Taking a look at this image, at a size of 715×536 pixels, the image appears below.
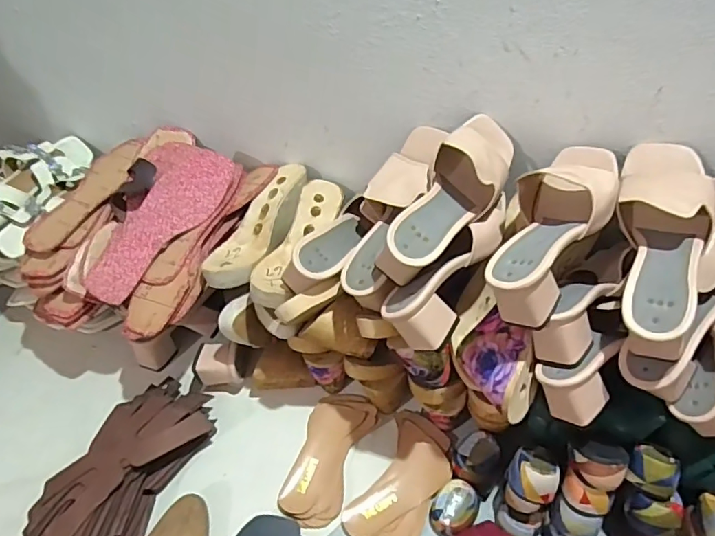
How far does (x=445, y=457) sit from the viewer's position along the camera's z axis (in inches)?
26.36

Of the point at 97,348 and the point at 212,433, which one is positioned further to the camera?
the point at 97,348

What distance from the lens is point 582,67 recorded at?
538mm

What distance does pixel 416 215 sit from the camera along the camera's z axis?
526 millimetres

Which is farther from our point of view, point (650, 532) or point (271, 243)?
point (271, 243)

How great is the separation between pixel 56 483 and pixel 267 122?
1.769 ft

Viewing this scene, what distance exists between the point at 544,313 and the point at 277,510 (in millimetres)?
406

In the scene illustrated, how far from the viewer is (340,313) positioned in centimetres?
62.7

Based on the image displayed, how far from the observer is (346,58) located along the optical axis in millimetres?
631

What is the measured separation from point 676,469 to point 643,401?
7.8 cm

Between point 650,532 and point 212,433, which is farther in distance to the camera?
point 212,433

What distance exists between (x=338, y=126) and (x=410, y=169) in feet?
0.49

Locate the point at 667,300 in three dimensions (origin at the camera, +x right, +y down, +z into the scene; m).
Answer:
(0.279, 0.029, 0.463)

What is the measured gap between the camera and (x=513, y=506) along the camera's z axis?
59.7 centimetres

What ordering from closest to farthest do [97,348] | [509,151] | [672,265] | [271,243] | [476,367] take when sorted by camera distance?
[672,265] < [476,367] < [509,151] < [271,243] < [97,348]

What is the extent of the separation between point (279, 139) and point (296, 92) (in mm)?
91

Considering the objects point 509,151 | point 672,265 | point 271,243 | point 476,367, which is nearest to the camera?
point 672,265

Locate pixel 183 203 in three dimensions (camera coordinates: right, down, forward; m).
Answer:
(-0.246, -0.091, 0.724)

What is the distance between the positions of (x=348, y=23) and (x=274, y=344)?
0.43 metres

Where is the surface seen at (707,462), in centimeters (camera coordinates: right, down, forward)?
(36.7, 20.5, 54.0)

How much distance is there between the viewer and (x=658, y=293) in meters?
0.47

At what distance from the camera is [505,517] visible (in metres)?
0.60

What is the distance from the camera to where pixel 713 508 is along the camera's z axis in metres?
0.53
